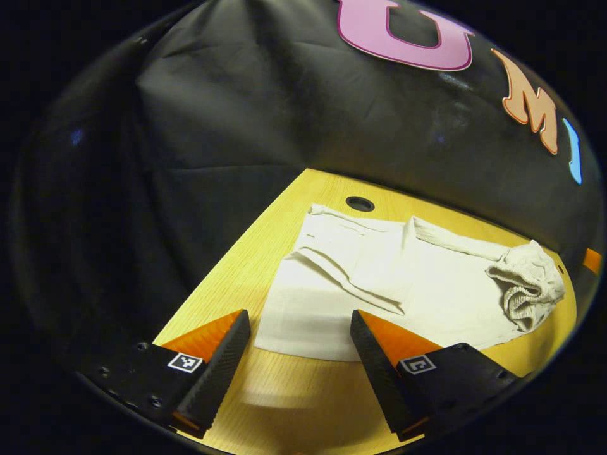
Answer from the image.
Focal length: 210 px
If I'm looking through this camera, how far away is the surface at <439, 296>? Tell me briefly.

Somewhere near 7.0 in.

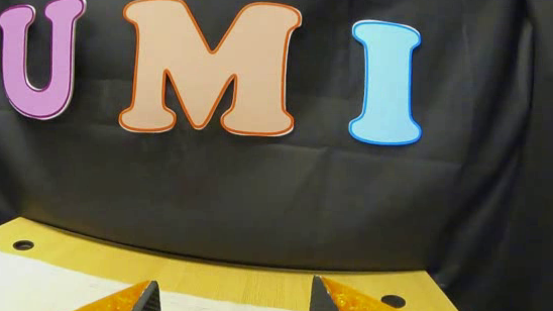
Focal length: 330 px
If I'm looking through this camera, how far away is the surface at <360, 267>? Tell me briefly.

Somewhere near 29.3 in.

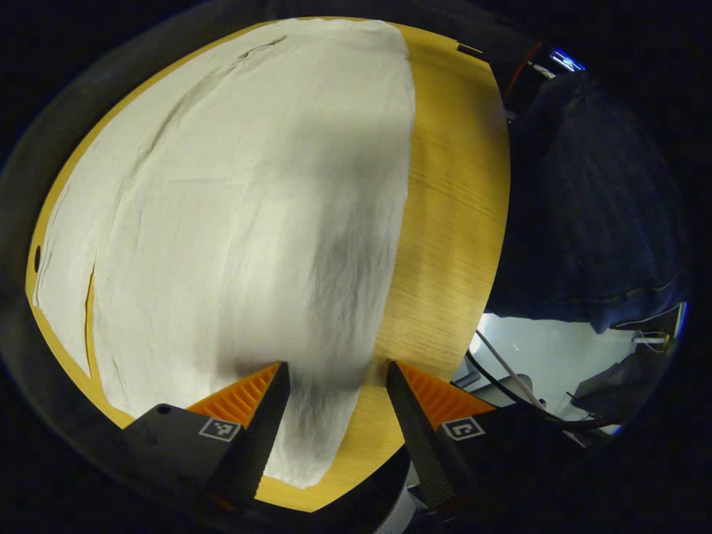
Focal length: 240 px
If I'm looking through this camera, how far away is the surface at <474, 328>? Tell me briefly.

Somewhere near 5.7 in.

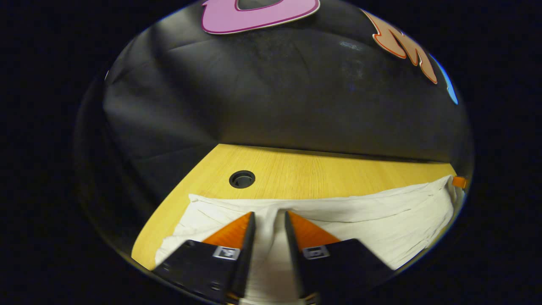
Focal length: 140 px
If I'm looking through this camera, how far away is the surface at <324, 68>? Tell me briefly.

Somewhere near 6.3 in.

